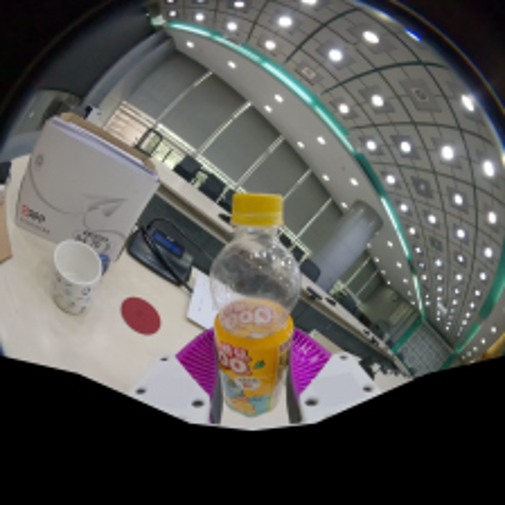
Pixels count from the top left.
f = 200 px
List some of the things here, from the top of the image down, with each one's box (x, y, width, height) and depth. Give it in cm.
black chair: [174, 156, 27, 27]; 403.8 cm
black chair: [198, 174, 27, 27]; 438.7 cm
black electronic device: [129, 228, 65, 56]; 53.3 cm
black chair: [291, 246, 13, 16]; 664.2 cm
black chair: [300, 259, 20, 23]; 369.0 cm
white paper sheet: [187, 273, 29, 56]; 49.2 cm
black chair: [338, 293, 20, 23]; 388.4 cm
red round coaster: [122, 298, 38, 38]; 32.8 cm

